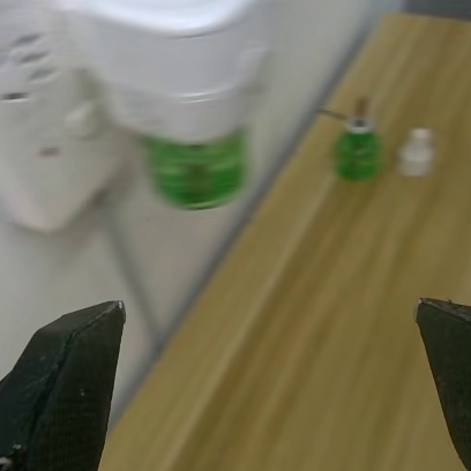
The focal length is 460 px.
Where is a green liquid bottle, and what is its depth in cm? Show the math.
Position in the image: (209, 185)
Opposite edges: (152, 174), (244, 167)
Span in pixels = sqrt((244 - 152)^2 + (174 - 167)^2) = 92 px
Actual span ≈ 3.9 cm
Distance = focal length * actual span / span in pixels = 460 * 3.9 / 92 = 19.5 cm
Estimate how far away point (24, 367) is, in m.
0.070
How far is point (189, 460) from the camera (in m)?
0.322
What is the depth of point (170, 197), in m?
0.193
